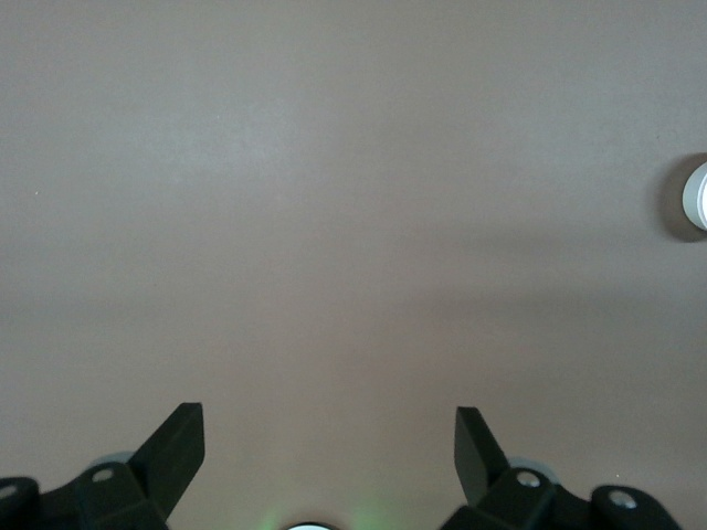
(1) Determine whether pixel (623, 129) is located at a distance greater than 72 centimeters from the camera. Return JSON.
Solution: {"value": false}
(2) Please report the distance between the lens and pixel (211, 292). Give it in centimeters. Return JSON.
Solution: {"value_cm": 62.1}
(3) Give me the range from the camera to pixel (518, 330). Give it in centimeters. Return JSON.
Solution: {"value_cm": 61.6}
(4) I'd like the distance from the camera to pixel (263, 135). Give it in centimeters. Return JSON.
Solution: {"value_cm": 57.9}
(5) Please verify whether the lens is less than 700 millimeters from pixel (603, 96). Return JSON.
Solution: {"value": true}
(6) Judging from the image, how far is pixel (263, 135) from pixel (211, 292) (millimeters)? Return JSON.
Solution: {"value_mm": 234}
